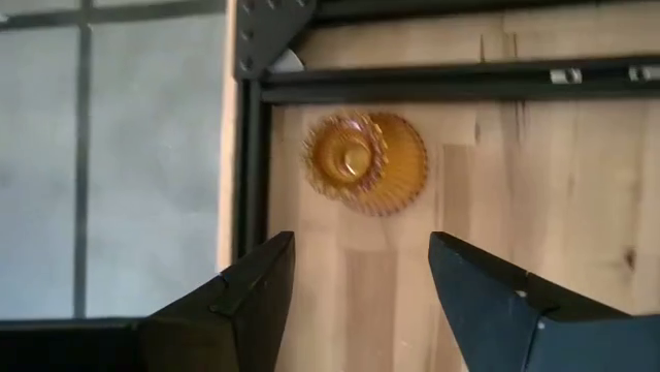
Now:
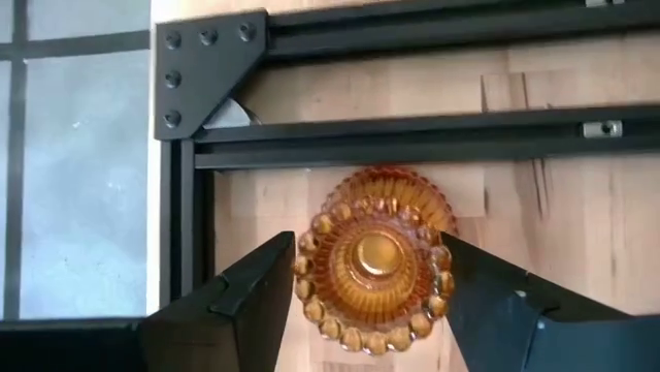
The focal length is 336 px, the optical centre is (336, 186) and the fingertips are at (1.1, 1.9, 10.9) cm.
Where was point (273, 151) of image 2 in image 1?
[319, 88]
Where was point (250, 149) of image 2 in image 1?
[301, 87]
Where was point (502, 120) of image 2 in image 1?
[491, 67]
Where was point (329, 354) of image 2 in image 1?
[350, 238]
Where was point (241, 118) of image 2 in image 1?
[296, 64]
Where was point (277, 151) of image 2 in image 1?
[322, 89]
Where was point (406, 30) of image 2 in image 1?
out of view
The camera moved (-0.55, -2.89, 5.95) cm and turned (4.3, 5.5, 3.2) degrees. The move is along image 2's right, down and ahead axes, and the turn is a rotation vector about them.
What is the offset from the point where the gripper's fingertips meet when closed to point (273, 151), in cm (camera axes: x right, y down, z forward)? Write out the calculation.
Same point in image 1: (319, 88)
Lens distortion: small
Corrected for the turn = (319, 88) rotated by (-4.3, -5.5, -3.2) degrees = (282, 116)
Disparity in y = 116 − 151 = -35 px
Pixels from centre = 116 − 186 = -70 px
Depth = (focal length × move down − pixels from centre × move ahead) / disparity = (336 × (-2.89) − (-70) × 5.95) / (-35) = (-971.04 − (-416.5)) / (-35) = -554.54 / (-35) = 15.8 cm
Right of the camera = (x − centre x) × depth / focal length = (273 − 336) × 15.8 / 336 = -3.0 cm
Down from the camera = (y − centre y) × depth / focal length = (151 − 186) × 15.8 / 336 = -1.6 cm
Offset = (right, down, depth) − fingertips = (-3.0, -1.6, 15.8) − (1.1, 1.9, 10.9) = (-4.1, -3.5, 4.9) cm
If I closed now, would that point be between the fingertips? no
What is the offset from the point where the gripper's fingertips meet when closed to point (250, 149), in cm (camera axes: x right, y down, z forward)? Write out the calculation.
Same point in image 1: (301, 87)
Lens distortion: small
Corrected for the turn = (301, 87) rotated by (-4.3, -5.5, -3.2) degrees = (264, 116)
Disparity in y = 116 − 149 = -33 px
Pixels from centre = 116 − 186 = -70 px
Depth = (focal length × move down − pixels from centre × move ahead) / disparity = (336 × (-2.89) − (-70) × 5.95) / (-33) = (-971.04 − (-416.5)) / (-33) = -554.54 / (-33) = 16.8 cm
Right of the camera = (x − centre x) × depth / focal length = (250 − 336) × 16.8 / 336 = -4.3 cm
Down from the camera = (y − centre y) × depth / focal length = (149 − 186) × 16.8 / 336 = -1.9 cm
Offset = (right, down, depth) − fingertips = (-4.3, -1.9, 16.8) − (1.1, 1.9, 10.9) = (-5.4, -3.8, 5.9) cm
If I closed now, would that point be between the fingertips? no
